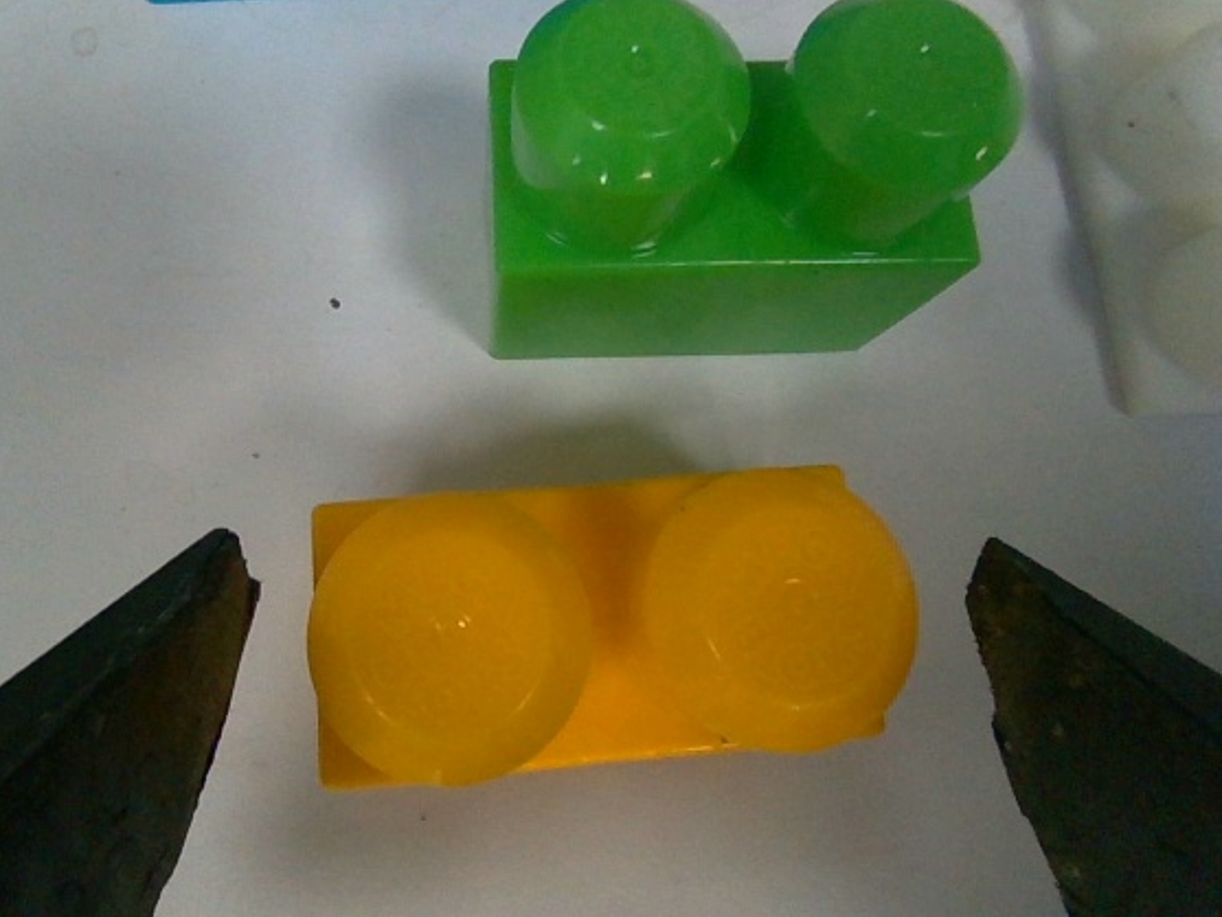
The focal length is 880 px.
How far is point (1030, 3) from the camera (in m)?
0.168
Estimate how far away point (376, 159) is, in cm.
15.2
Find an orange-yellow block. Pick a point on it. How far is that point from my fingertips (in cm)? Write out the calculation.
Where the fingertips would meet: pixel (607, 562), depth ≈ 10.2 cm
Orange-yellow block: pixel (523, 630), depth ≈ 7.5 cm
Ahead = object depth − fingertip depth = 7.5 − 10.2 = -2.7 cm
Right of the fingertips ≈ -1.0 cm
Down from the fingertips ≈ 0.1 cm
Straight-line distance = √(ahead² + right² + down²) = √((-2.7)² + (-1.0)² + 0.1²) = 2.9 cm
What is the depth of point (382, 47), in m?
0.158
